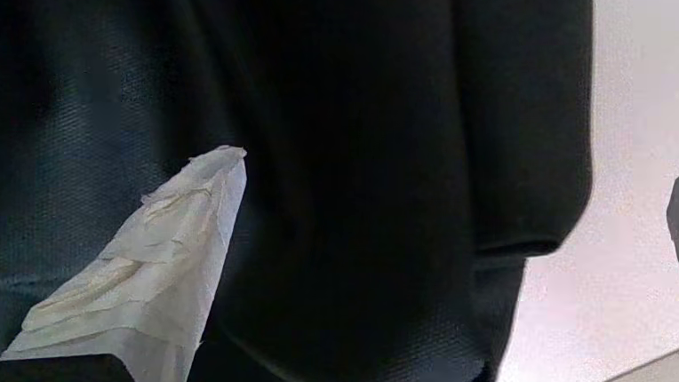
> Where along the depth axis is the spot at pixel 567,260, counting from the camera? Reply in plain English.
The distance from the camera to the spot at pixel 567,260 is 24.2 centimeters.
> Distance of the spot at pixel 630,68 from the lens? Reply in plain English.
The spot at pixel 630,68 is at a depth of 23.8 centimeters.
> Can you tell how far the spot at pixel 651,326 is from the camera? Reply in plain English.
The distance from the camera to the spot at pixel 651,326 is 24.2 centimeters.
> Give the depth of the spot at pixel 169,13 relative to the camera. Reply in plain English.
The spot at pixel 169,13 sits 15.2 centimeters from the camera.
